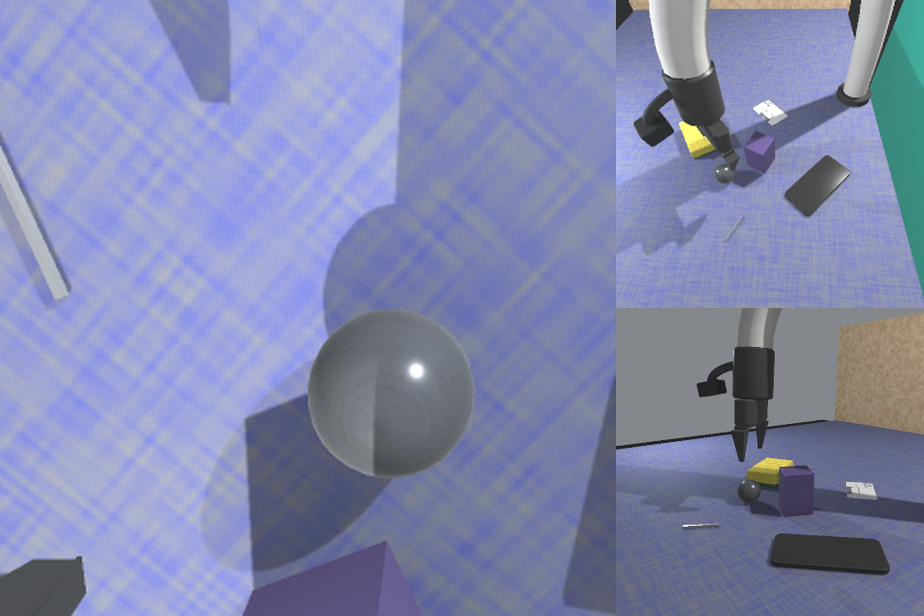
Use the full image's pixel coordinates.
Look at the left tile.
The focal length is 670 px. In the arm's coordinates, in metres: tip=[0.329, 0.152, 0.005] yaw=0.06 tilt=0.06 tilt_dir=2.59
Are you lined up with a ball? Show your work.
Ball: at (390, 392)
Spot straight below the gripper: (413, 442)
Gap right in the picture ≈ -0.005 m
Gap up in the picture ≈ 0.011 m
Picture right, in the arm's axes = (cos(yaw), sin(yaw)) = (cos(0.06), sin(0.06)) = (0.998, 0.060)
Picture up, in the arm's axes = (-sin(yaw), cos(yaw)) = (-0.060, 0.998)
Move = gap right · picture right + gap up · picture up = -0.005 · (0.998, 0.060) + 0.011 · (-0.060, 0.998) = (-0.006, 0.011) m
Goal = tip + move = (0.329, 0.152) + (-0.006, 0.011) = (0.323, 0.163) m
Length of the move = √((-0.006)² + 0.011²) = 0.013 m
Lined up (within 0.02 m)? 0.013 < 0.02, so yes
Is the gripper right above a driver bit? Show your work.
Driver bit: at (19, 206)
Spot straight below the gripper: (413, 442)
Gap right in the picture ≈ -0.110 m
Gap up in the picture ≈ 0.051 m
Picture right, in the arm's axes = (cos(yaw), sin(yaw)) = (cos(0.06), sin(0.06)) = (0.998, 0.060)
Picture up, in the arm's axes = (-sin(yaw), cos(yaw)) = (-0.060, 0.998)
Move = gap right · picture right + gap up · picture up = -0.110 · (0.998, 0.060) + 0.051 · (-0.060, 0.998) = (-0.113, 0.044) m
Goal = tip + move = (0.329, 0.152) + (-0.113, 0.044) = (0.216, 0.196) m
Length of the move = √((-0.113)² + 0.044²) = 0.121 m
Lined up (within 0.02 m)? 0.121 ≥ 0.02, so no
